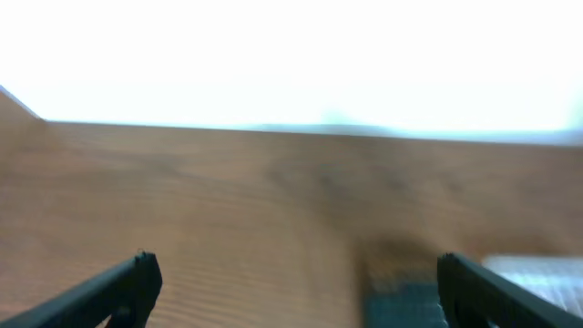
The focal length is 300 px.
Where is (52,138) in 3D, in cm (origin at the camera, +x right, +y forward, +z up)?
(-49.6, 60.1, 5.2)

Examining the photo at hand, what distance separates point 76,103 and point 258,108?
0.35 meters

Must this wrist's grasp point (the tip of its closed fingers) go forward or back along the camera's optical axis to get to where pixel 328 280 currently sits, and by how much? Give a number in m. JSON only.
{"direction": "forward", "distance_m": 0.317}

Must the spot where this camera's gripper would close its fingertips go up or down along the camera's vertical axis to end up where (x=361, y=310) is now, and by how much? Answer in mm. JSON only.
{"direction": "down", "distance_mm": 159}

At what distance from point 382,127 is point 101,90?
1.623 feet

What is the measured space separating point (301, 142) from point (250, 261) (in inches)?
8.94

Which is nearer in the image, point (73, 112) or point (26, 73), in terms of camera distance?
point (26, 73)

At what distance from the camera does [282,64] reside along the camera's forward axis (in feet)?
1.37

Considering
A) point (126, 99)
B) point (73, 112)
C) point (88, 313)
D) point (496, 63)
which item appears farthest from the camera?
point (73, 112)

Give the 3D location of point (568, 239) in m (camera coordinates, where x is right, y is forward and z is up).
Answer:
(0.390, 0.415, -0.106)

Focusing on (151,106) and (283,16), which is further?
(151,106)

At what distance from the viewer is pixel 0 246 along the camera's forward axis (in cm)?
47.8

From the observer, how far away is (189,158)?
1.790 feet

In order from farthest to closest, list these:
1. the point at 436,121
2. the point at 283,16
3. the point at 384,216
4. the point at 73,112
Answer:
the point at 73,112
the point at 436,121
the point at 384,216
the point at 283,16

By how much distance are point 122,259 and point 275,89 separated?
13.88 inches

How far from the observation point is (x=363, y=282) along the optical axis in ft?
1.33

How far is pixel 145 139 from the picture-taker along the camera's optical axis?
57.9 centimetres

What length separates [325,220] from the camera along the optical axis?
1.506 ft

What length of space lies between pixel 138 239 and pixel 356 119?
0.40m

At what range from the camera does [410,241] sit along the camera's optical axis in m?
0.43

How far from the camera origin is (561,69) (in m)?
0.38

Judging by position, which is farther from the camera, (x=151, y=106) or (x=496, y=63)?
(x=151, y=106)

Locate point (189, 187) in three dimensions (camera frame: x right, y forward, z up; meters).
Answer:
(-0.181, 0.512, -0.040)

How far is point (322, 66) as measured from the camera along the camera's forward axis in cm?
41.4

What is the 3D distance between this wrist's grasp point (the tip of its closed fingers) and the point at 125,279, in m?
0.05

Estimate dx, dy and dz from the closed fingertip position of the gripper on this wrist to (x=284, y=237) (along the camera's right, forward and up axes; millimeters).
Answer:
(-13, 355, -77)

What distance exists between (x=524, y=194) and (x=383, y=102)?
263 mm
